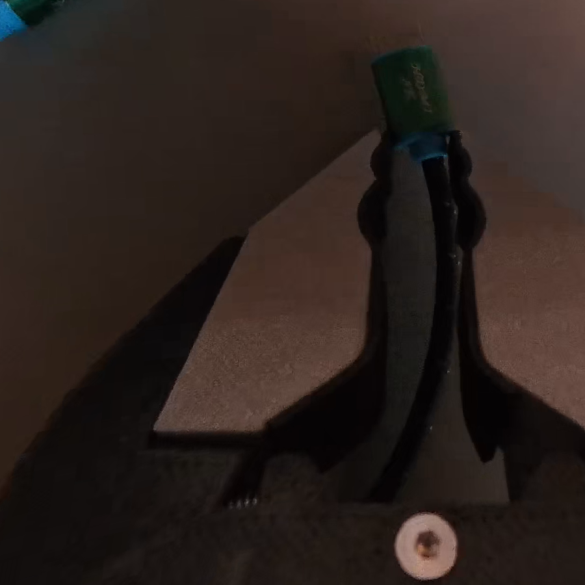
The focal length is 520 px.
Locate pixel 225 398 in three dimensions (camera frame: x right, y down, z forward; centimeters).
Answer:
(-0.7, 1.2, 7.6)

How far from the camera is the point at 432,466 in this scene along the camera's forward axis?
0.509ft

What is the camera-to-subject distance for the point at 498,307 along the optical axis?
0.078 metres

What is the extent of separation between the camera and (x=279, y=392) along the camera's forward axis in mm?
74

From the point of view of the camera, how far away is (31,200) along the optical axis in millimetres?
163

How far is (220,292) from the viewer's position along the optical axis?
0.090 meters

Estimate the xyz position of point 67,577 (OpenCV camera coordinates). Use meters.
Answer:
(-0.020, 0.026, 0.064)

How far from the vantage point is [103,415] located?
7.7 cm

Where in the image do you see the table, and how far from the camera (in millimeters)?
(576, 36), 158 millimeters

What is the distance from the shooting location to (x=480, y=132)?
15.8cm

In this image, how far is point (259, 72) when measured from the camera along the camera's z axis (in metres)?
0.163

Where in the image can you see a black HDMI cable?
(438, 238)
